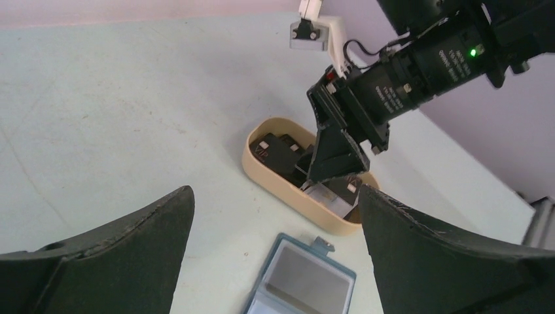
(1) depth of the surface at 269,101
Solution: Roughly 486mm.
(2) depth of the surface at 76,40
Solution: Roughly 429mm.
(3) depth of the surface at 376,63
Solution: Roughly 263mm.
